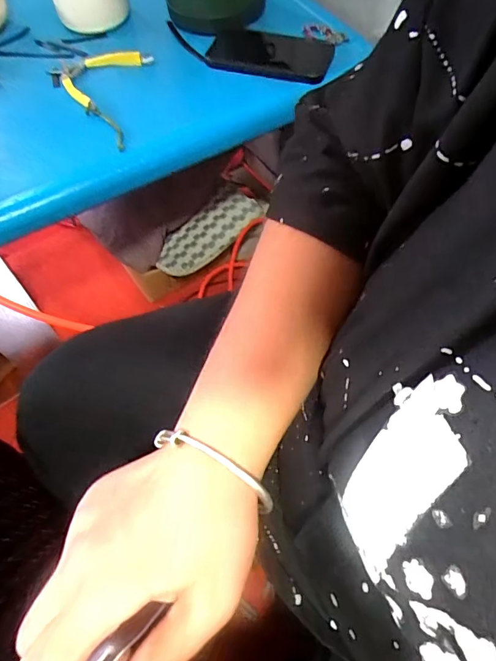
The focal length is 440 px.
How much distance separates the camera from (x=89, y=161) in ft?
1.707

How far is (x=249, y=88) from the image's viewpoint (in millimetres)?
606

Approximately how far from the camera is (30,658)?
17.5cm

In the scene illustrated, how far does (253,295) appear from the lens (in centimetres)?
25.2

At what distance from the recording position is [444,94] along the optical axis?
0.171 m

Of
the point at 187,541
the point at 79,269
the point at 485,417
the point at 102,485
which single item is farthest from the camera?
the point at 79,269

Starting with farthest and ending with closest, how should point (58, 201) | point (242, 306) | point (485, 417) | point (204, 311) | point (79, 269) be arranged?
point (79, 269), point (58, 201), point (204, 311), point (242, 306), point (485, 417)

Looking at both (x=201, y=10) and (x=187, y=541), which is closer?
(x=187, y=541)

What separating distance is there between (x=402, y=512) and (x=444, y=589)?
0.093 feet

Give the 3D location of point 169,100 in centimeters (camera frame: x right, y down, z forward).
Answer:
(-10.6, -31.1, 59.3)

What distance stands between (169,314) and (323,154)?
20.6 cm

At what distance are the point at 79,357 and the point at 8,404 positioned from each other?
2.321 feet

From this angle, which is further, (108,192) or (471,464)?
(108,192)

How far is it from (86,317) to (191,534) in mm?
979

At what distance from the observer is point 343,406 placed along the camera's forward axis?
0.661 ft

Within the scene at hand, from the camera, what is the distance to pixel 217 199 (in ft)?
3.150

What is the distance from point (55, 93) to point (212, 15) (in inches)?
9.77

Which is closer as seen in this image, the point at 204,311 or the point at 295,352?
the point at 295,352

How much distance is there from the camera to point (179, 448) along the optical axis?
0.696 feet

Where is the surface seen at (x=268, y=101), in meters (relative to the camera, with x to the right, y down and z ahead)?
(0.027, -0.304, 0.584)

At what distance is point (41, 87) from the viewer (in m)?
0.611

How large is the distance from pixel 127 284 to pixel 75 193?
1.815 feet

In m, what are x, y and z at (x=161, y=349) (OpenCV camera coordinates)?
(-0.072, 0.016, 0.368)
